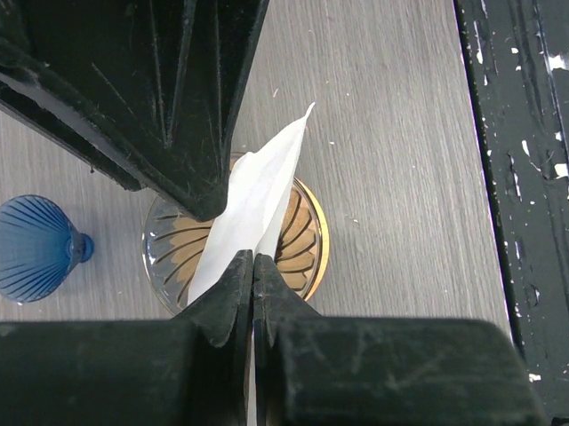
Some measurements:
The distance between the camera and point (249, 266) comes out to 124 mm.
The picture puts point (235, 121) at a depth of 121 mm.
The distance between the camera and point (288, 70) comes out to 385 mm.
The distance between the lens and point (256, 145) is 383 mm.
